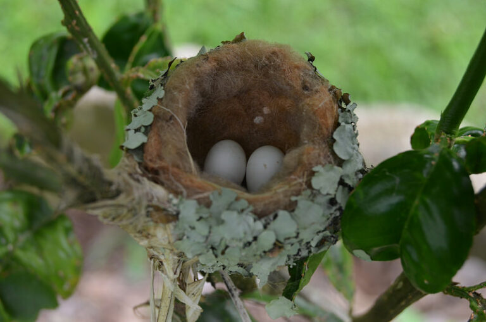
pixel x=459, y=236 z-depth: 13.3 cm
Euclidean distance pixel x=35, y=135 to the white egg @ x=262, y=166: 8.7 cm
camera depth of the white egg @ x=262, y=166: 19.0 cm
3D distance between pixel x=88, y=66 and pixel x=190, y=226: 8.3 cm
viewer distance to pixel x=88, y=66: 21.1 cm
